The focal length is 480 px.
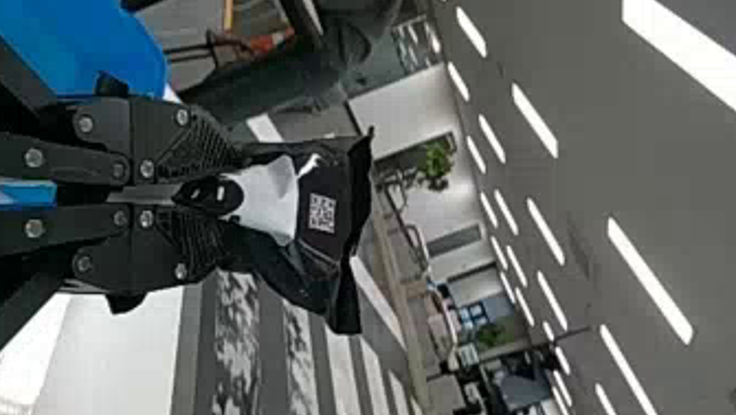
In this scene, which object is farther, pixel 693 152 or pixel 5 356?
pixel 693 152

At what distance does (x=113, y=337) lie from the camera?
1.604ft

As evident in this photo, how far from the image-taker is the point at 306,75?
1680 mm

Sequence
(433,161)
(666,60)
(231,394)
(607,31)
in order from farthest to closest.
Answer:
(433,161) > (607,31) > (666,60) > (231,394)

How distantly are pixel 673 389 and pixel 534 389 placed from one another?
118.06 inches

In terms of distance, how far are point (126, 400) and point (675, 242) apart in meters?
3.786

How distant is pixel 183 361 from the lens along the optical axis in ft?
6.159

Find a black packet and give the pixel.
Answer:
(332, 260)

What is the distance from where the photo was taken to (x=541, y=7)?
13.216ft

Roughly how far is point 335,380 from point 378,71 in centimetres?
538.1

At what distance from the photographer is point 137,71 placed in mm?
620

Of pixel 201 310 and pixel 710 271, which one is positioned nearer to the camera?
pixel 201 310

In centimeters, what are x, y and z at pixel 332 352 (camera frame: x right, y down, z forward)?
(-25.5, 106.6, 356.2)

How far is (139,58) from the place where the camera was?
618 millimetres

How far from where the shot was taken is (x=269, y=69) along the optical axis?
1667mm

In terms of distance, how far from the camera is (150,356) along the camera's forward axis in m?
0.534

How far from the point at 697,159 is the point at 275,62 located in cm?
258.4

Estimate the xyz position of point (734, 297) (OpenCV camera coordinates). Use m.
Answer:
(2.312, 0.569, 2.901)
